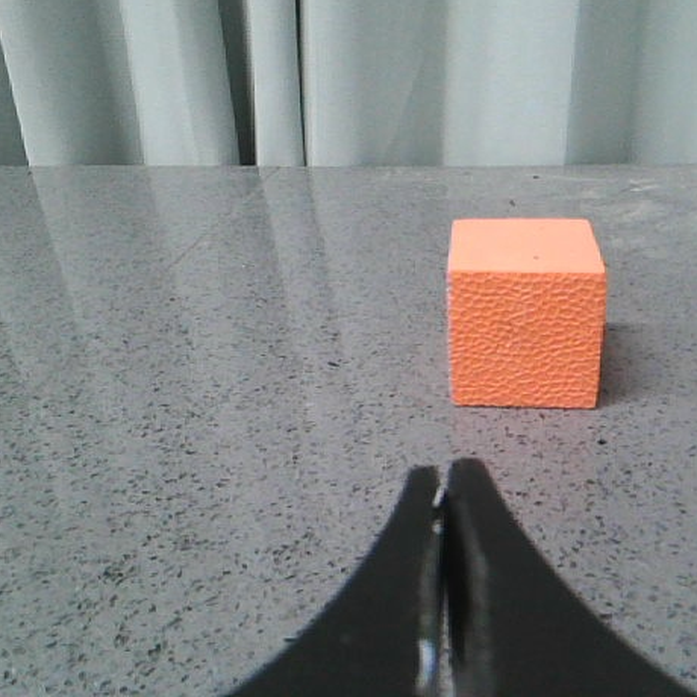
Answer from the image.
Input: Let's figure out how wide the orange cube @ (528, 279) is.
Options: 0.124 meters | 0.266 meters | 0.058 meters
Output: 0.058 meters
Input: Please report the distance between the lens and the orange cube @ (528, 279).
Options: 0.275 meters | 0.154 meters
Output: 0.275 meters
